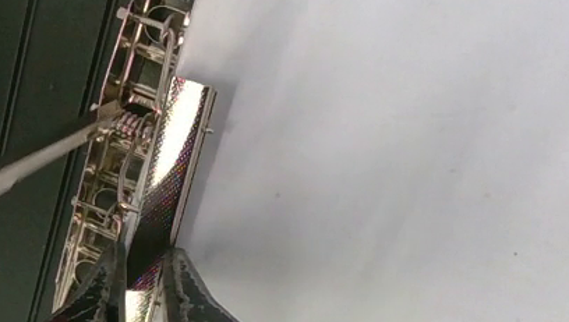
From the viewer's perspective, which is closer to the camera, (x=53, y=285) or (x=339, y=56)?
(x=339, y=56)

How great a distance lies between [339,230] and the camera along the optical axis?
0.473 ft

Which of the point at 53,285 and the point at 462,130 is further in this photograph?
the point at 53,285

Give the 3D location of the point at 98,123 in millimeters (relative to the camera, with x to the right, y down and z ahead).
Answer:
(-45, -9, 141)

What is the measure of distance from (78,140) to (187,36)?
3.7cm

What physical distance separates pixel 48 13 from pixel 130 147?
0.038 meters

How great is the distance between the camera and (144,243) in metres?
0.143

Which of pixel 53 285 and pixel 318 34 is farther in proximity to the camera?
pixel 53 285

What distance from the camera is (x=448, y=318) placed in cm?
14.8

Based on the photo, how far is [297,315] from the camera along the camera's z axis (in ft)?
0.493

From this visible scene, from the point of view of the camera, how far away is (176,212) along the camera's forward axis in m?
0.143

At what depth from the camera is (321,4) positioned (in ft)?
0.434

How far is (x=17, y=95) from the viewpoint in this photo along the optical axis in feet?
0.476

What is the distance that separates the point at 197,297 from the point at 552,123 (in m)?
0.083

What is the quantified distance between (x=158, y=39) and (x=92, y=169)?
37 mm

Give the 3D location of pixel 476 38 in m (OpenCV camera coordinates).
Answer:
(0.038, -0.025, 0.133)

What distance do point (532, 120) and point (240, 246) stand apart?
0.068m

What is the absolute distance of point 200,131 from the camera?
13.8 centimetres

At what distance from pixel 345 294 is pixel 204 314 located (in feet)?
0.186

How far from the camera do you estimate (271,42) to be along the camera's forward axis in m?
0.135

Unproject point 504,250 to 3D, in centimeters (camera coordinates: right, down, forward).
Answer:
(4.7, 2.0, 14.4)
